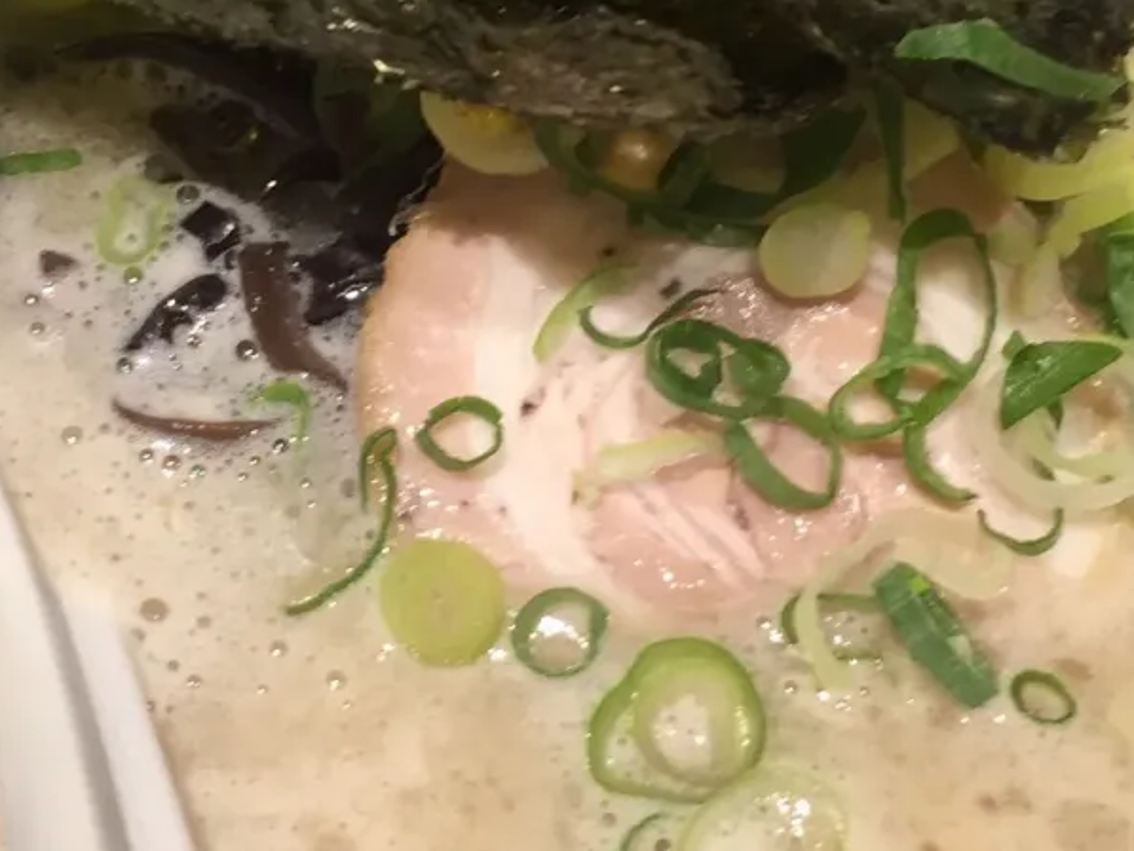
Measure longest side of the chopped scallion located at (1003, 57). [centimetres] Return JSON. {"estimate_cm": 2}
